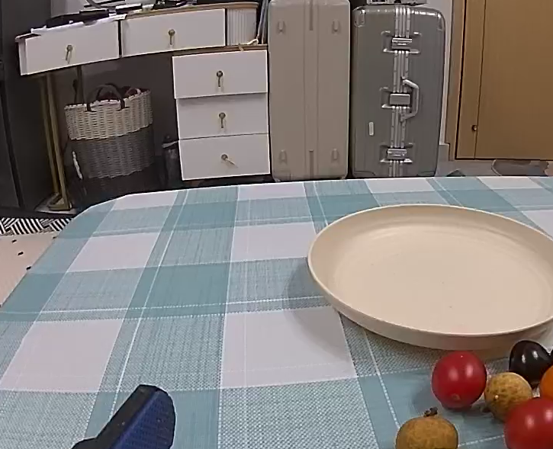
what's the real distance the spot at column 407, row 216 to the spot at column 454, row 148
A straight line from the spot at column 407, row 216 to the spot at column 454, row 148 would be 204.0 cm long.
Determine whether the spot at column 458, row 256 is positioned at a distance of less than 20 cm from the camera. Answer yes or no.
no
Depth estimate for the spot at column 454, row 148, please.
In camera coordinates, the spot at column 454, row 148 has a depth of 227.2 cm.
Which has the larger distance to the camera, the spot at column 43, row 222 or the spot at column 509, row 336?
When the spot at column 43, row 222 and the spot at column 509, row 336 are compared by camera distance, the farther is the spot at column 43, row 222.
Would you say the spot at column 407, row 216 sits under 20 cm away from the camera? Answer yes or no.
no
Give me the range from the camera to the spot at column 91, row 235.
The spot at column 91, row 235 lies at roughly 49.4 cm from the camera.
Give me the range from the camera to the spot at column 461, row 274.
The camera sees the spot at column 461, row 274 at a depth of 35.6 cm.
